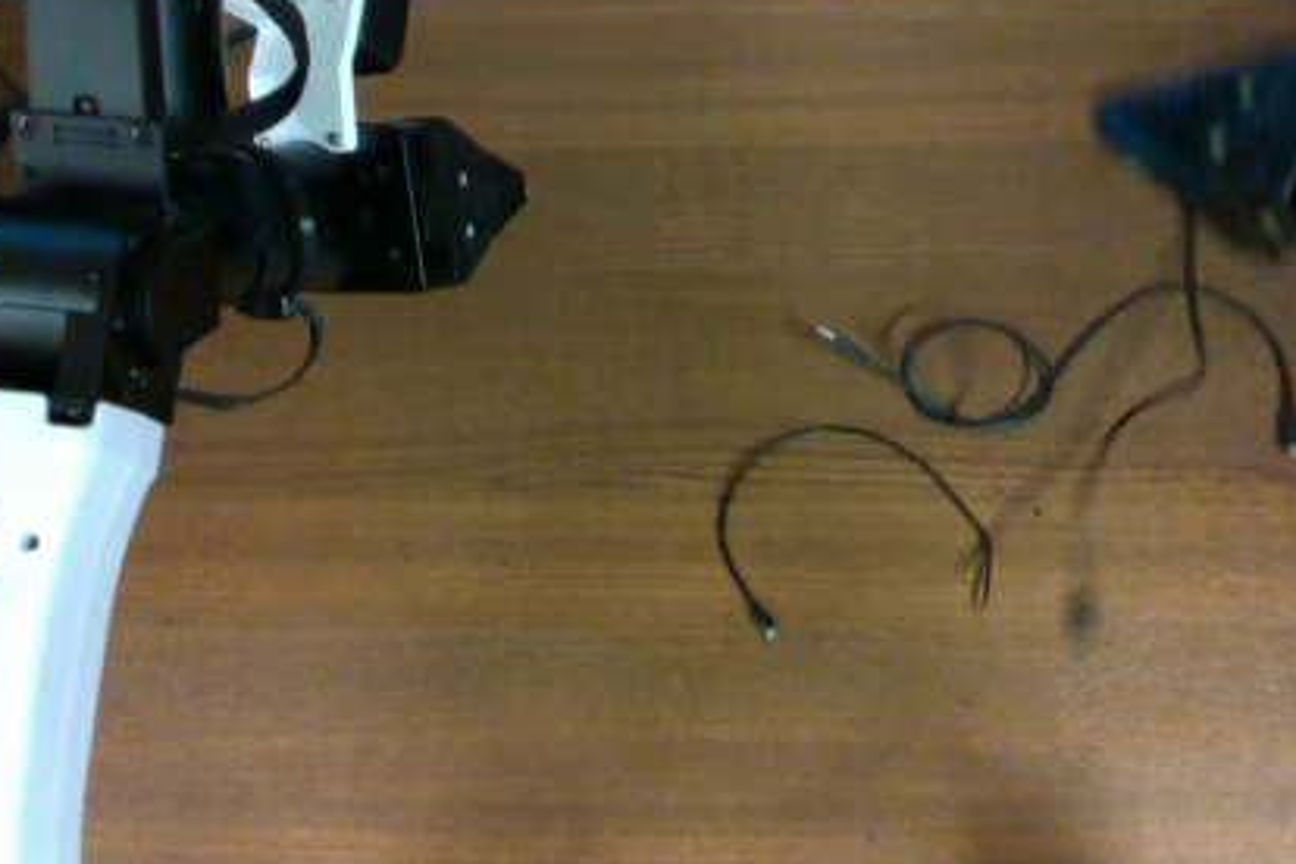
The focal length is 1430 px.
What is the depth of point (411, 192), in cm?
54.6
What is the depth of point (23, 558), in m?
0.40
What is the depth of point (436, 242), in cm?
55.8
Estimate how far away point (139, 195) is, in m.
0.46
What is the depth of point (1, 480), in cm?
40.5
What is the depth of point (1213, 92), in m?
0.52
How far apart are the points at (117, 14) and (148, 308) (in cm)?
9.7
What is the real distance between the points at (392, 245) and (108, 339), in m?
0.16
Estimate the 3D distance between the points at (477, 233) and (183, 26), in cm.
16.1
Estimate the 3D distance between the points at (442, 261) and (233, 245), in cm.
9.2
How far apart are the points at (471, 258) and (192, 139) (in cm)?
13.2
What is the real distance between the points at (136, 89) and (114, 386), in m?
0.10
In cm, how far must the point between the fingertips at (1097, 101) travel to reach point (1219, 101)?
4.4
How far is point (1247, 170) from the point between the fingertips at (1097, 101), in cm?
9.6
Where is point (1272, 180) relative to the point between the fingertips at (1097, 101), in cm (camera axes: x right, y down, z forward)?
2.8, 4.6, -9.1
